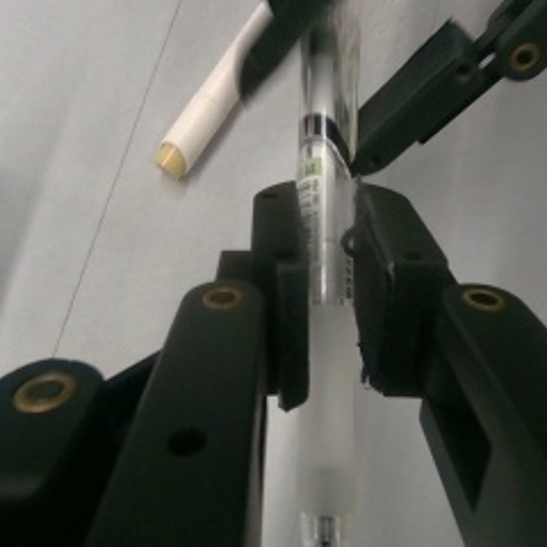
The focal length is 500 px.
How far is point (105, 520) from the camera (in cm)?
4.6
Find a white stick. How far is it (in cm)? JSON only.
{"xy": [199, 121], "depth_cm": 16.5}
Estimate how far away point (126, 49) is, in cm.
17.9
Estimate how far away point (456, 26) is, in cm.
11.2
